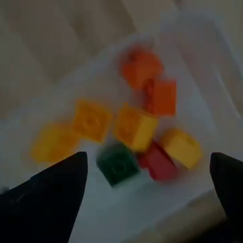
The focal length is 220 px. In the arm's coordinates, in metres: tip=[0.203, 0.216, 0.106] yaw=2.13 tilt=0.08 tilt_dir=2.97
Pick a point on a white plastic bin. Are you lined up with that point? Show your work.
White plastic bin: at (229, 94)
Going straight down, the gripper lands at: (137, 115)
Offset right in the image: about 0.097 m
Offset up in the image: about 0.012 m
Image right, in the arm's axes = (cos(yaw), sin(yaw)) = (cos(2.13), sin(2.13)) = (-0.531, 0.848)
Image up, in the arm's axes = (-sin(yaw), cos(yaw)) = (-0.848, -0.531)
Move = offset right * image right + offset up * image up = 0.097 * (-0.531, 0.848) + 0.012 * (-0.848, -0.531) = (-0.062, 0.076) m
Target = tip + move = (0.203, 0.216) + (-0.062, 0.076) = (0.141, 0.292) m
Length of the move = sqrt((-0.062)^2 + 0.076^2) = 0.098 m
Lined up (within 0.02 m)? 0.098 >= 0.02, so no
